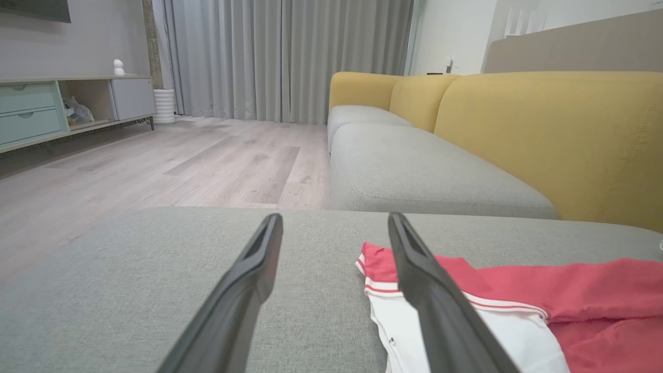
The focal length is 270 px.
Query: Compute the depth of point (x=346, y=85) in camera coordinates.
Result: 2.71 meters
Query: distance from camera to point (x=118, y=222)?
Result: 0.40 meters
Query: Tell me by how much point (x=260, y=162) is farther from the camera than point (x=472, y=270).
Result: 1.62 meters
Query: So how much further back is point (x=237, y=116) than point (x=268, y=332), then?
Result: 3.36 meters
